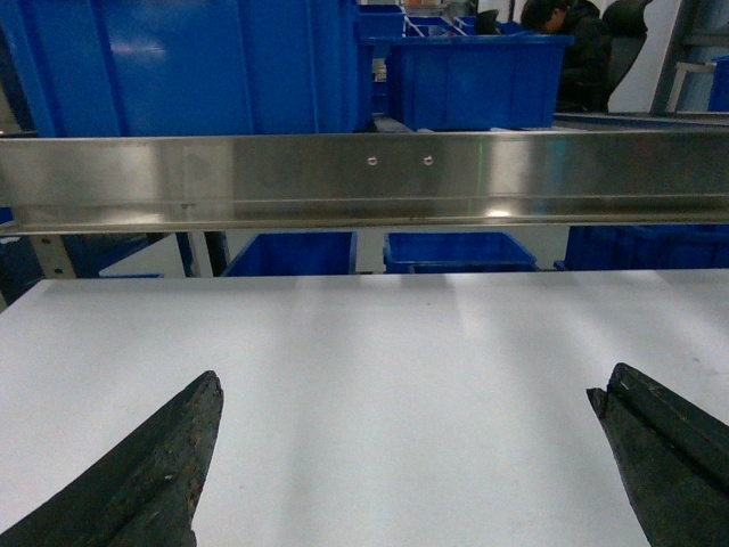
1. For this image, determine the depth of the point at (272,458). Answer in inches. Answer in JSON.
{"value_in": 13.6}
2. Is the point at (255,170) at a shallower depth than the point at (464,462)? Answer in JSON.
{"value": false}
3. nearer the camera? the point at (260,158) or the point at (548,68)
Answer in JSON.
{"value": "point at (260,158)"}
